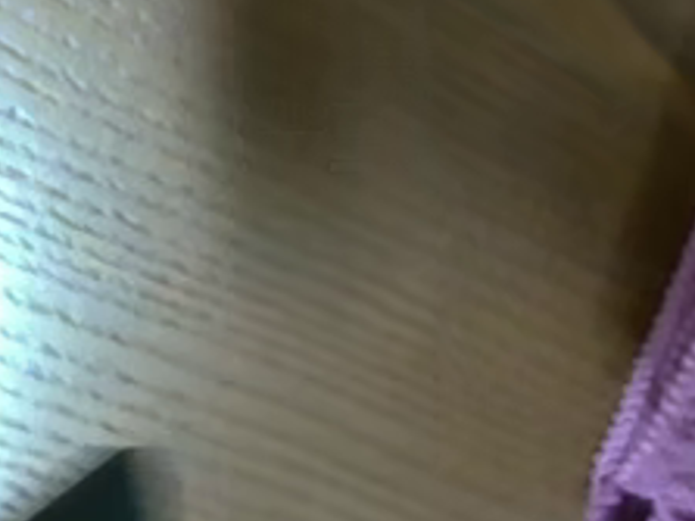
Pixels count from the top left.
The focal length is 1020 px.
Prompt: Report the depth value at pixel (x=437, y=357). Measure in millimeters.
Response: ~177 mm.

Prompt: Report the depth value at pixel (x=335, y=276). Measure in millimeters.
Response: ~168 mm.

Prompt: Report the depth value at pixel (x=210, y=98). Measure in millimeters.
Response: ~155 mm.

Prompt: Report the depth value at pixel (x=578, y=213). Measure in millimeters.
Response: ~172 mm.

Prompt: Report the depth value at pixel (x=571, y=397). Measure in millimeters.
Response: ~185 mm.

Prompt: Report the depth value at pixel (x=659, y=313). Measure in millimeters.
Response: ~179 mm.

